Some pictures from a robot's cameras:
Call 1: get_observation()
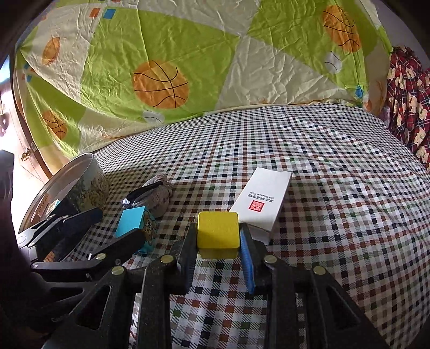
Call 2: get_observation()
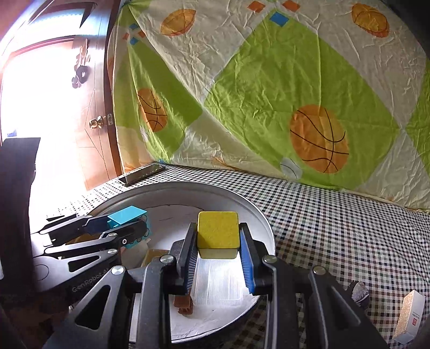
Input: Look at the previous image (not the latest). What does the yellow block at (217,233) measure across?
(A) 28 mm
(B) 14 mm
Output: (A) 28 mm
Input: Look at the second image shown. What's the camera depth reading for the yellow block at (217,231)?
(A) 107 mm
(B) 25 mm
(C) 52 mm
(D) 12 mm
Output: (A) 107 mm
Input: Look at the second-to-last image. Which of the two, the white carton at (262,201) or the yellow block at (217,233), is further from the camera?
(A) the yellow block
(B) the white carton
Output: (B) the white carton
